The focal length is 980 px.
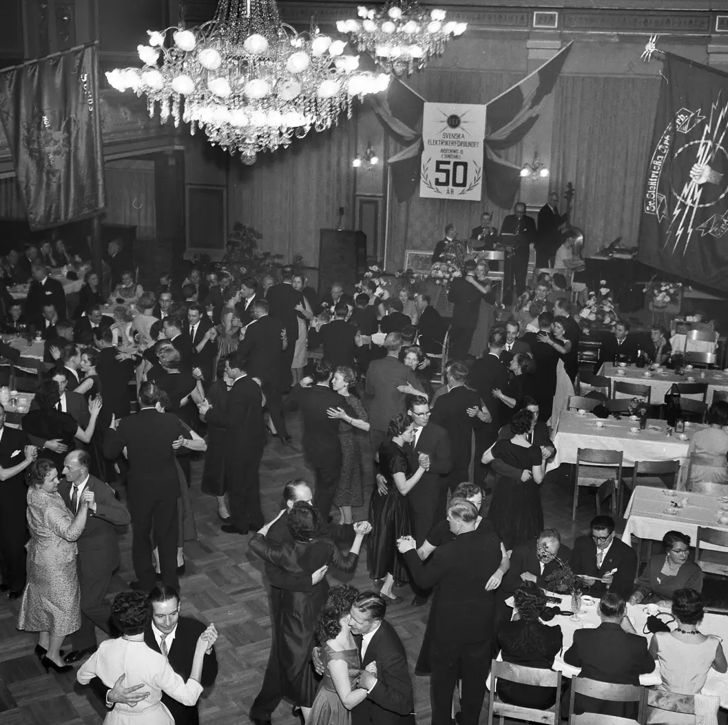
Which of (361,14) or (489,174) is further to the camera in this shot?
(489,174)

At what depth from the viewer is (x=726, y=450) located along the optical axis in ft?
23.9

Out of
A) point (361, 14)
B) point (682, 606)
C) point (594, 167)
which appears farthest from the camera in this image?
point (594, 167)

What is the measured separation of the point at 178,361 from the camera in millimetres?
6662

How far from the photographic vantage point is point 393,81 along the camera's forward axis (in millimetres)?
15318

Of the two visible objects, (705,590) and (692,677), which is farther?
(705,590)

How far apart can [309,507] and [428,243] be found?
11.9 m

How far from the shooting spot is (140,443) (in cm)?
596

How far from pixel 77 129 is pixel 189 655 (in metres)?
7.99

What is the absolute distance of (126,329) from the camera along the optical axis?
30.4ft

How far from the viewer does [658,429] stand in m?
8.03

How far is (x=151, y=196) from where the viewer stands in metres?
17.9

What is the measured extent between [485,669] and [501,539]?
1417 millimetres

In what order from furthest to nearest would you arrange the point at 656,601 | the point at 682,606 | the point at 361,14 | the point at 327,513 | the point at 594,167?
the point at 594,167 → the point at 361,14 → the point at 327,513 → the point at 656,601 → the point at 682,606

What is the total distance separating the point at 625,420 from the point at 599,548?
2739mm

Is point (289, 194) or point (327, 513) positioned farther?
point (289, 194)

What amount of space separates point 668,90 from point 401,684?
9358mm

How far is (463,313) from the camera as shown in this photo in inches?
408

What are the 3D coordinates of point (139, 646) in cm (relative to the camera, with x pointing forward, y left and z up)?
(387, 88, -112)

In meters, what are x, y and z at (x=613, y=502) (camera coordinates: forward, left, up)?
(7.73, -1.96, -1.10)

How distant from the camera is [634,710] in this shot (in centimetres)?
468

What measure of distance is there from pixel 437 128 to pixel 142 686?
12573mm

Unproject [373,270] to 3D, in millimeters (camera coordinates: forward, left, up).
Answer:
(11945, -117, 1120)
